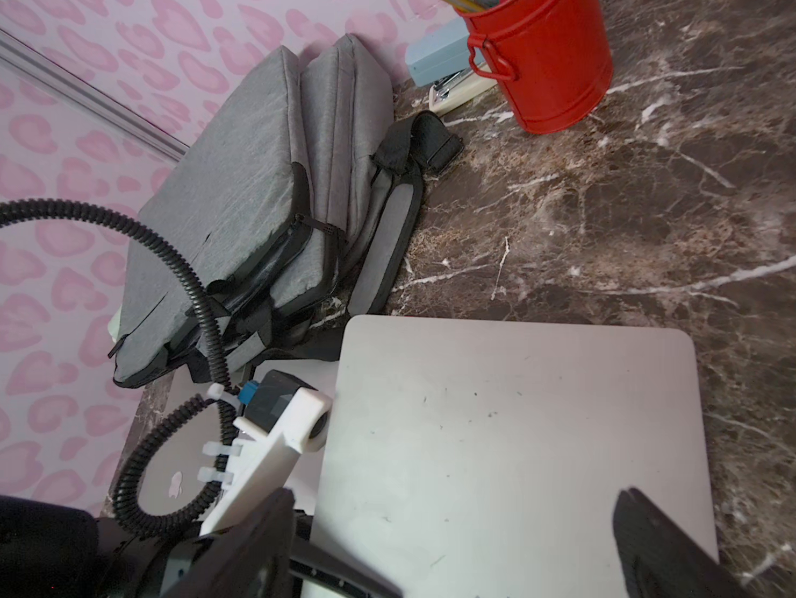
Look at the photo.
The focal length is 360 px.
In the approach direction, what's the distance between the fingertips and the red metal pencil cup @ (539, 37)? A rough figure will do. ~24 centimetres
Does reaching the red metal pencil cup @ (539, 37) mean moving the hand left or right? Right
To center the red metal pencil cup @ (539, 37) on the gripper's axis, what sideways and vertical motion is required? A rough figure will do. Right by 6 centimetres, then up by 13 centimetres
